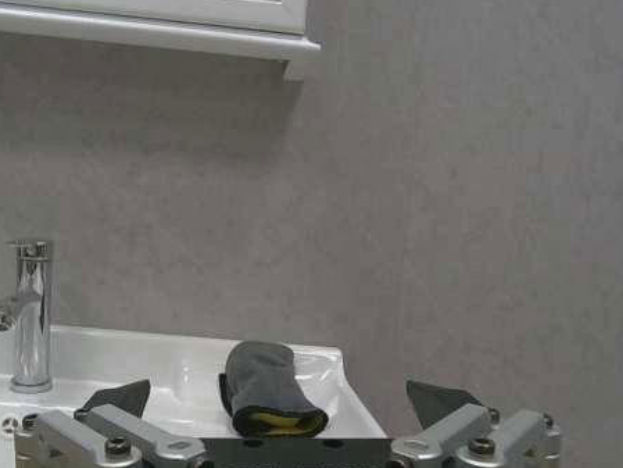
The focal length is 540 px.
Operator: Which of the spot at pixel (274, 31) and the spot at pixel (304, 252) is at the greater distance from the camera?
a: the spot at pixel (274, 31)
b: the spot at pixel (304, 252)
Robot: b
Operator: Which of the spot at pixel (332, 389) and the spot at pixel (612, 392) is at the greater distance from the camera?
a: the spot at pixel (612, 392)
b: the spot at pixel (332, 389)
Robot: a
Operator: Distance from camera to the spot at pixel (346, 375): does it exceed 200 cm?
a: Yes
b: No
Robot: b
